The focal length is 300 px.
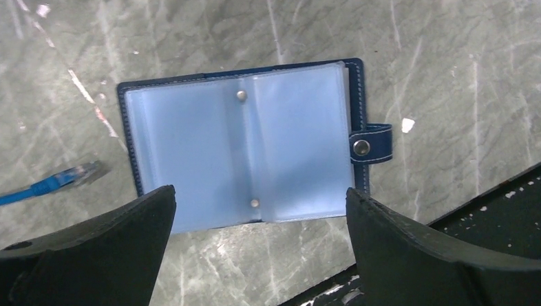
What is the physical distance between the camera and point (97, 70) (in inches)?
7.53

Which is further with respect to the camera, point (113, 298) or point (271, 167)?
point (271, 167)

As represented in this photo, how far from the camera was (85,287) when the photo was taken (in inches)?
3.06

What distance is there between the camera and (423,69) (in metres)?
0.194

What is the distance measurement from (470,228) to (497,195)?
0.099ft

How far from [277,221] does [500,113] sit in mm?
168

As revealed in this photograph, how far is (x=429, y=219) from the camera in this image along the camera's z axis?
21.2 cm

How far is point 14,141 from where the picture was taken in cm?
19.8

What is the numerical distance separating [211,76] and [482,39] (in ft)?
0.578

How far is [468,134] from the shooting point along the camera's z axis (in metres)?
0.202

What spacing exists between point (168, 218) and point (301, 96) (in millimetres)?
99

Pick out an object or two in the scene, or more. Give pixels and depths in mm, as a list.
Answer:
- navy blue card holder (246,145): 192 mm

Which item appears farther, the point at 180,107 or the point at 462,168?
the point at 462,168

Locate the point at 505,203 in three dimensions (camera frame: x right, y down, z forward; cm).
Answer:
(16.9, 3.6, 21.0)

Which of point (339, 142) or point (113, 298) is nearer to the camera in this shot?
point (113, 298)

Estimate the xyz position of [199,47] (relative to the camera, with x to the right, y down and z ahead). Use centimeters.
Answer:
(-4.5, -6.7, 18.9)

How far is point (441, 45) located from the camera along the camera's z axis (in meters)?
0.191

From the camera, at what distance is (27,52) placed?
0.189 metres
